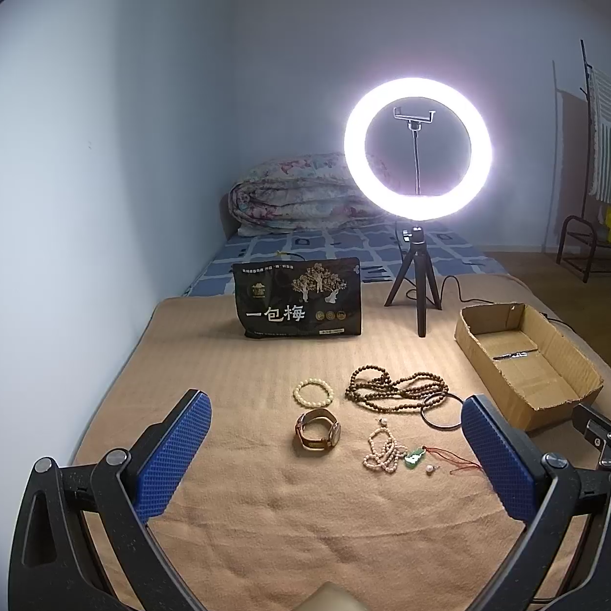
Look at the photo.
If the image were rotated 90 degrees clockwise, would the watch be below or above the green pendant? above
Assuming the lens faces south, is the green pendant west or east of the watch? west
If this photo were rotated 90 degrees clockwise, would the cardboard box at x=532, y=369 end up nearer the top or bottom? bottom
